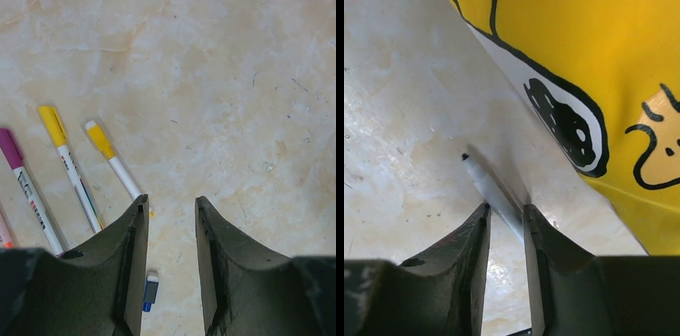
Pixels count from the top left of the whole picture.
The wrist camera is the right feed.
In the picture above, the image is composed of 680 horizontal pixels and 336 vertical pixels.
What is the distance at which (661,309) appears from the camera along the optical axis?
0.099 feet

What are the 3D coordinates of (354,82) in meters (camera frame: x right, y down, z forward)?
(-0.063, -0.035, 0.111)

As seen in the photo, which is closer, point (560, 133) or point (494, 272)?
point (560, 133)

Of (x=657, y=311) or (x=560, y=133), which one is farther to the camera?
(x=560, y=133)

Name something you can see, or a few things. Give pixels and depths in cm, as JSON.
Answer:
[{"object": "grey uncapped pen", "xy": [479, 178], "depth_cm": 14.0}]

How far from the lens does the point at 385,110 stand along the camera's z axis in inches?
4.64

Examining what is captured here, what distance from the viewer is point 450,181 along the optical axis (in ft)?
0.458

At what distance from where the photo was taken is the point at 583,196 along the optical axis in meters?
0.150

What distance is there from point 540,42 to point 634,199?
0.049 metres

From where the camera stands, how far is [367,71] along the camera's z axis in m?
0.109

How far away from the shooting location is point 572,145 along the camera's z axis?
0.258ft

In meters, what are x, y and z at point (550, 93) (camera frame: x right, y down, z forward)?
(0.010, -0.019, 0.069)

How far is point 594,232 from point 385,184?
0.122m

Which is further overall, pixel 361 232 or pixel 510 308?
pixel 510 308

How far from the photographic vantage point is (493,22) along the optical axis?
2.57 inches

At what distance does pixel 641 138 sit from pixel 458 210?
10.7cm

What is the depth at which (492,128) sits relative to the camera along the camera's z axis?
0.411 feet

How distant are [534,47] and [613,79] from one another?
2.0cm
